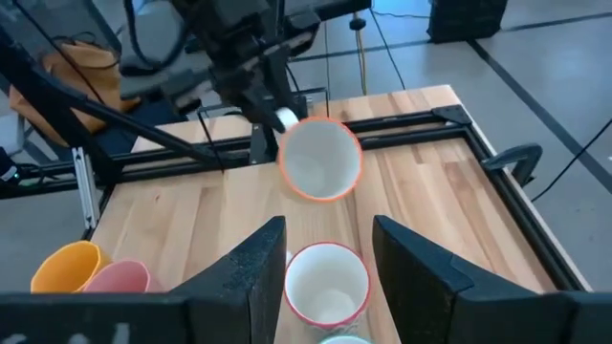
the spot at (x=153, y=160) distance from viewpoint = 66.7 cm.
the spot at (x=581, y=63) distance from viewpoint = 206.3 cm.
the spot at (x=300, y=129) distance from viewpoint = 31.3 cm.
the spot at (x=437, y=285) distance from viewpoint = 6.5 cm.
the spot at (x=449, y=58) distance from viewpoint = 230.8 cm.
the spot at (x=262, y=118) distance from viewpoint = 32.2 cm.
